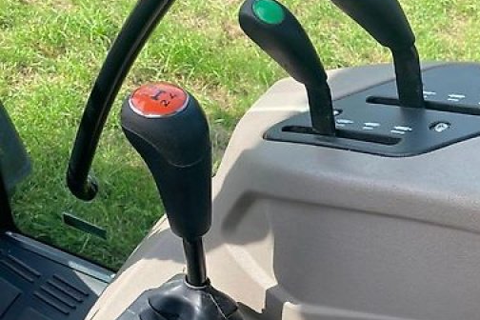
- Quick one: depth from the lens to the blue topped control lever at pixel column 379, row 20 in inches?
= 41.5
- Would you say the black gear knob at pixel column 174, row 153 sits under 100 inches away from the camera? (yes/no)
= yes
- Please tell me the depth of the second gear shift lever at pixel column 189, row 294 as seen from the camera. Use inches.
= 42.6
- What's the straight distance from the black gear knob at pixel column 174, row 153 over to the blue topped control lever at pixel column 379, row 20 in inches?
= 7.3
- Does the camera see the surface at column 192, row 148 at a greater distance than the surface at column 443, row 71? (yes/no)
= no
